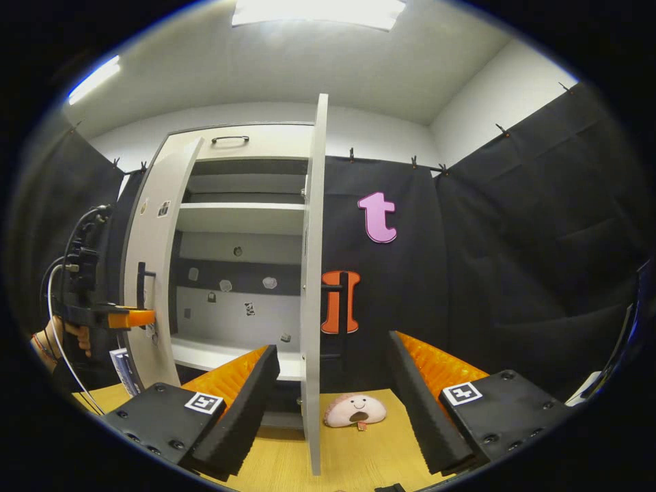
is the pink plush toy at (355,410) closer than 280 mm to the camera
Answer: no
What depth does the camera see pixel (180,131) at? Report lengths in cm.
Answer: 44.9 cm, roughly.
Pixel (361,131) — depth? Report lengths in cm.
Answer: That's 171.3 cm.
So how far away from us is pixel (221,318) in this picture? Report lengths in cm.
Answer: I'd estimate 68.5 cm.
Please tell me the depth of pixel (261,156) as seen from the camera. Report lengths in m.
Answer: It's roughly 0.525 m from the lens.
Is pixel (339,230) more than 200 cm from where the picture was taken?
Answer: no
